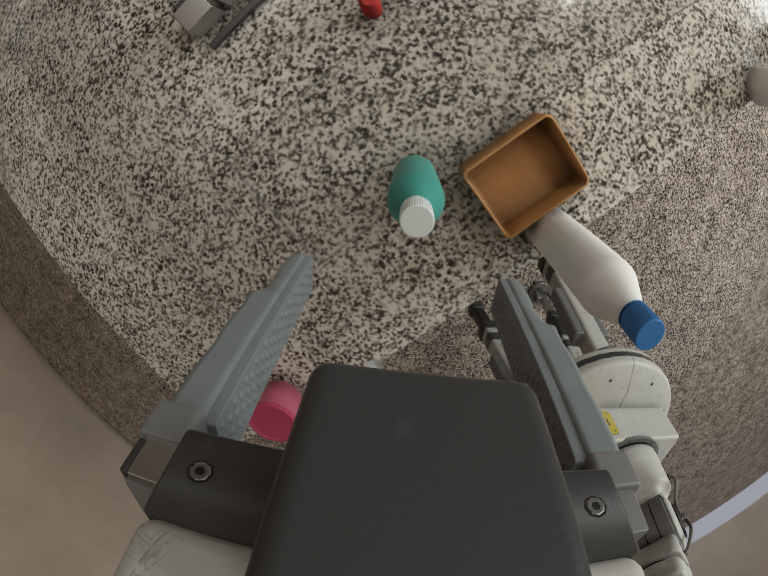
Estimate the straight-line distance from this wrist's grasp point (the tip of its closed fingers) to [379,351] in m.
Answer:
0.486

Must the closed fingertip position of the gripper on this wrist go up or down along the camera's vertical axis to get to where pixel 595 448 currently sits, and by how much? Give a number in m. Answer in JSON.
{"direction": "down", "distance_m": 0.040}

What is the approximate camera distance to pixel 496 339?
997 millimetres

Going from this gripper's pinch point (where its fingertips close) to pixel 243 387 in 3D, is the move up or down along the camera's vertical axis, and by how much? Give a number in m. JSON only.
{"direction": "down", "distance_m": 0.028}

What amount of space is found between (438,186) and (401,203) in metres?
0.045

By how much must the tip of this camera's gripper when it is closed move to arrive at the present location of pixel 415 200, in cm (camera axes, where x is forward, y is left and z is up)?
(13.6, -1.6, 6.8)

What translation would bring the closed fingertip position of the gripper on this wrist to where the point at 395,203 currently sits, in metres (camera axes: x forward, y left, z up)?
(0.172, -0.001, 0.074)

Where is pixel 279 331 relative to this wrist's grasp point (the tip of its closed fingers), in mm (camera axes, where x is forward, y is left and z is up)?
(-45, 43, -16)

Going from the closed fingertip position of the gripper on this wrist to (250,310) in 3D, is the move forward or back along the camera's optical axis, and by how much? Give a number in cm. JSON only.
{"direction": "back", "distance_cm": 5.0}

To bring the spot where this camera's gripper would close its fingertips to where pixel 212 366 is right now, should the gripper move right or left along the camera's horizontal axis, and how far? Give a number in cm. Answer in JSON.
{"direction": "left", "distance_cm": 5.3}

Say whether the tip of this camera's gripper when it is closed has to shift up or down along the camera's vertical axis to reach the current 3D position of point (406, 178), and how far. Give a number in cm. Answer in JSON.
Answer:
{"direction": "up", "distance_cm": 9.8}

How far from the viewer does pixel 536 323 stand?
0.129 meters

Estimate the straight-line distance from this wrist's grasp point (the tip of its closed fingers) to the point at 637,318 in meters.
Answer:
0.216

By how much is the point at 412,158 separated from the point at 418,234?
0.599 feet

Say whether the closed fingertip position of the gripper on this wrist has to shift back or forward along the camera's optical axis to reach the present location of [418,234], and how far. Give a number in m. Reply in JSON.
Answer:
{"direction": "forward", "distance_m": 0.134}

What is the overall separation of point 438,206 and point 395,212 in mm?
39

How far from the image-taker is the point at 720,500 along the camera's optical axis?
2.200m

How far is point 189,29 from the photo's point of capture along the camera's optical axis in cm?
38.9

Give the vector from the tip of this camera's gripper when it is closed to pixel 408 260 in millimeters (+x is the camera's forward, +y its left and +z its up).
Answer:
(397, -27, 38)

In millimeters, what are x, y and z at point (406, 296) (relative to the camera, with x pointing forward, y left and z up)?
(592, -35, -13)
